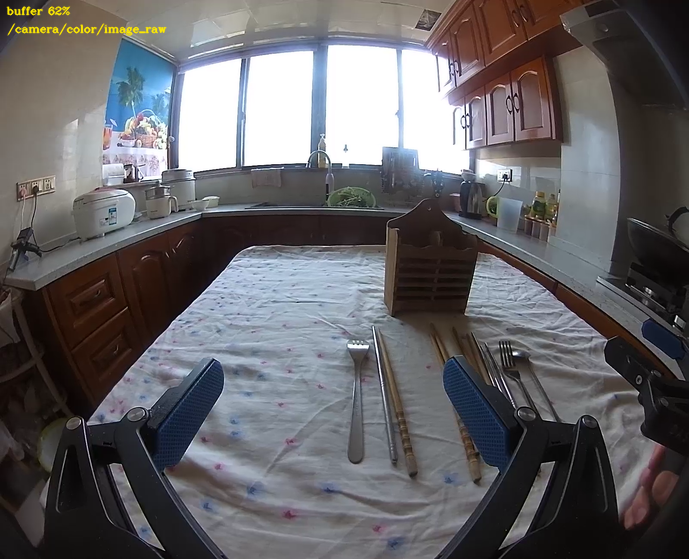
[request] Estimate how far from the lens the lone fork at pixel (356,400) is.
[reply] 9.8in.
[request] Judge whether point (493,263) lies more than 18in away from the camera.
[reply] Yes.
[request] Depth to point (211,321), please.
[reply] 15.0in.
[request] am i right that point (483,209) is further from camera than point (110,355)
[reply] Yes.
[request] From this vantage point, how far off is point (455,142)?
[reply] 64.6in.
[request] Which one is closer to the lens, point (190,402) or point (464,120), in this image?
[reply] Point (190,402).
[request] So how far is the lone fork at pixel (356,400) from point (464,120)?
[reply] 76.6in.
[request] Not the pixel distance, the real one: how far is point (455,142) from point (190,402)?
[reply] 84.6in.
